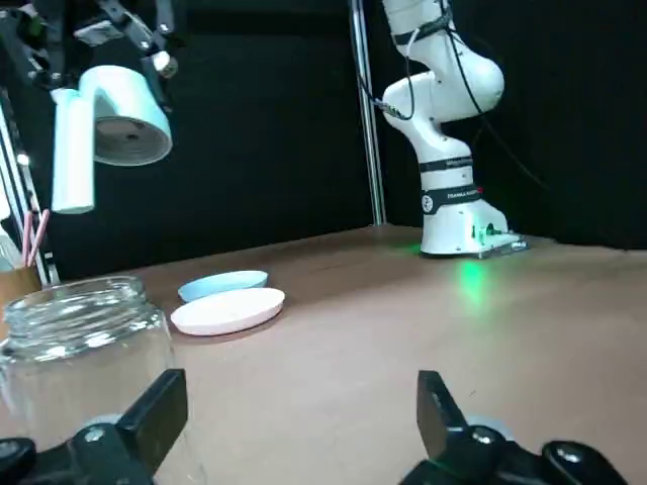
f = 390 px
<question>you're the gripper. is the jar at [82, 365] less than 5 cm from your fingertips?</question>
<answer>No.</answer>
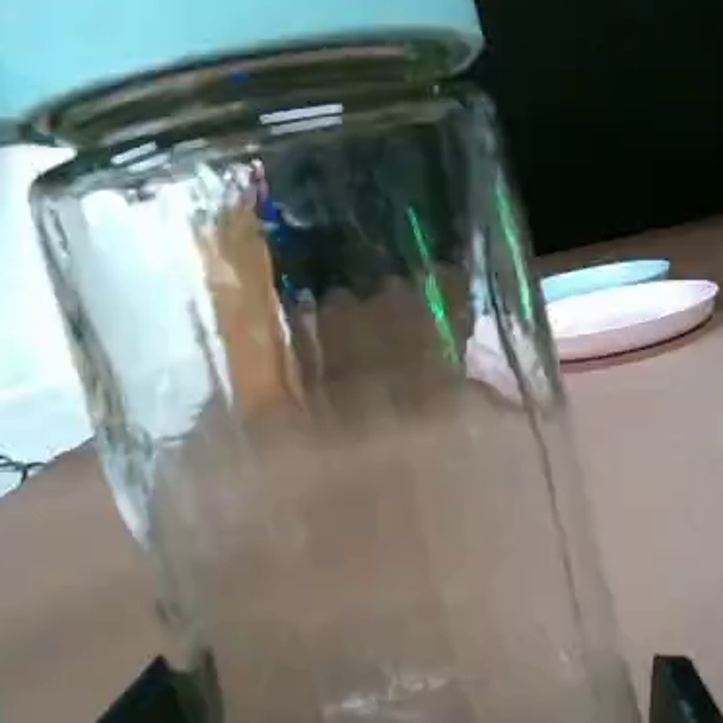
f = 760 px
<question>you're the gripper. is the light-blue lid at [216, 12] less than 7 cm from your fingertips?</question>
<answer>No.</answer>
